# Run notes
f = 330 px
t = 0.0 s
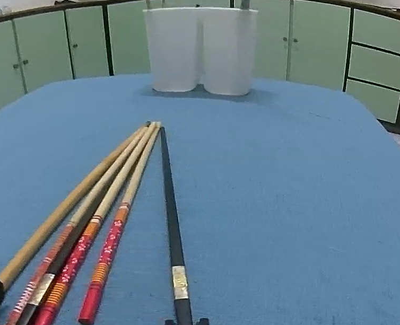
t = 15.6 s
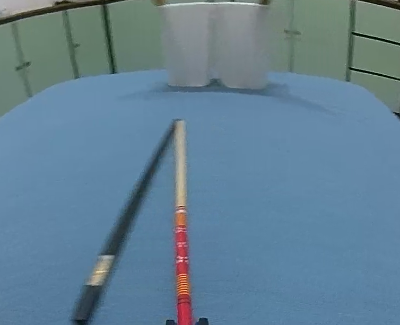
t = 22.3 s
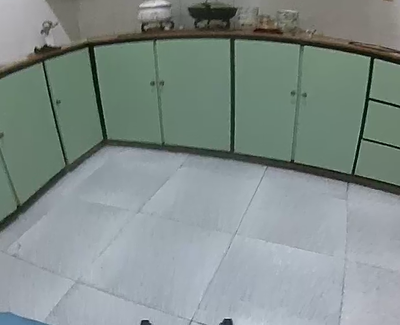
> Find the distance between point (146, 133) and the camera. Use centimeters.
about 220.7 cm
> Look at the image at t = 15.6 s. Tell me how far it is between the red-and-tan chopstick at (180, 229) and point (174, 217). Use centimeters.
about 1.7 cm
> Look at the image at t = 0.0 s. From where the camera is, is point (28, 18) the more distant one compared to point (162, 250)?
yep
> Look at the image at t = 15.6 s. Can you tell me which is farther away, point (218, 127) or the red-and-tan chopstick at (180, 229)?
point (218, 127)
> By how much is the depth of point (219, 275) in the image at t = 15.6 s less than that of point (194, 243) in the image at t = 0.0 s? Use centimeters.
2.5 cm
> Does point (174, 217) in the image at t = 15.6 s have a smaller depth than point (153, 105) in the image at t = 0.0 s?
yep
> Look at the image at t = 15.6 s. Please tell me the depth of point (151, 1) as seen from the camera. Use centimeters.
about 209.5 cm
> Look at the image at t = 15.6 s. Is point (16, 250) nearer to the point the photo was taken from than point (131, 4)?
yep
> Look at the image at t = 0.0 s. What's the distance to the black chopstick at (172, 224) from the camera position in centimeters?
about 18.0 cm
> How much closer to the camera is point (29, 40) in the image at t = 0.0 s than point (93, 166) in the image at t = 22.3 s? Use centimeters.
45.1 cm
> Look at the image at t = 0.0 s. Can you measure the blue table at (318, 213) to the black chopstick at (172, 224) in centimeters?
about 9.4 cm
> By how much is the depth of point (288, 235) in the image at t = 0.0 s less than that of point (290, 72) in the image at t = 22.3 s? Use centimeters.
149.0 cm
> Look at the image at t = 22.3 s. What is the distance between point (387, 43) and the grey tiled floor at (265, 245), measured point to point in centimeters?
about 162.3 cm
